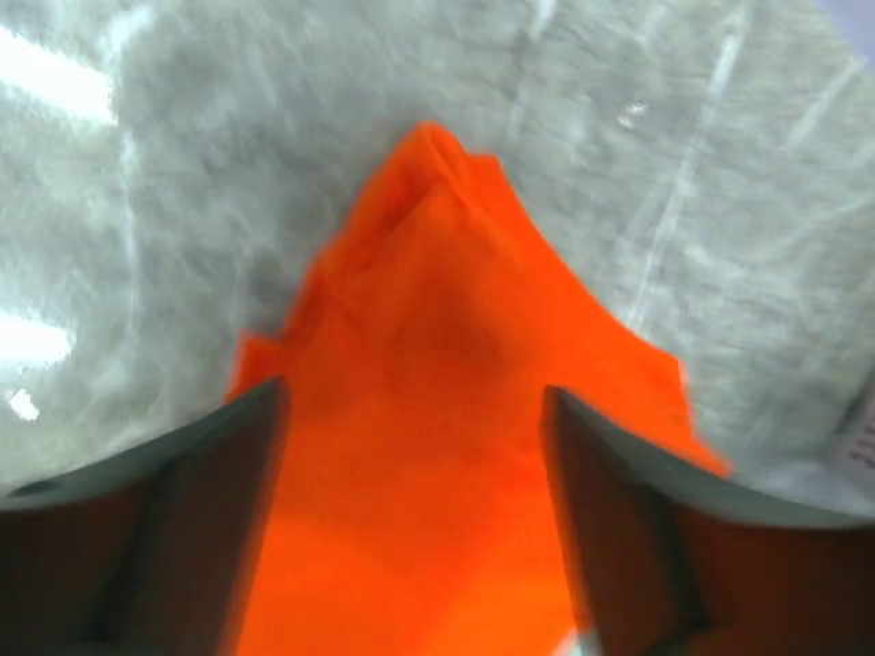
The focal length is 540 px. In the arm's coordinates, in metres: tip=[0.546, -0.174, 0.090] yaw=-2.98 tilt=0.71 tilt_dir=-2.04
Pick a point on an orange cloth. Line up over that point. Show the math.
Orange cloth: pixel (412, 545)
Going straight down, the gripper lands at: (351, 335)
Offset right in the picture ≈ 0.018 m
Offset up in the picture ≈ -0.093 m
Picture right, in the arm's axes = (cos(yaw), sin(yaw)) = (cos(-2.98), sin(-2.98)) = (-0.987, -0.161)
Picture up, in the arm's axes = (-sin(yaw), cos(yaw)) = (0.161, -0.987)
Move = offset right · picture right + offset up · picture up = 0.018 · (-0.987, -0.161) + (-0.093) · (0.161, -0.987) = (-0.033, 0.089) m
New position = tip + move = (0.546, -0.174) + (-0.033, 0.089) = (0.513, -0.085) m
Distance to move = √((-0.033)² + 0.089²) = 0.095 m
Lined up before the move (within 0.02 m)? 0.095 ≥ 0.02, so no
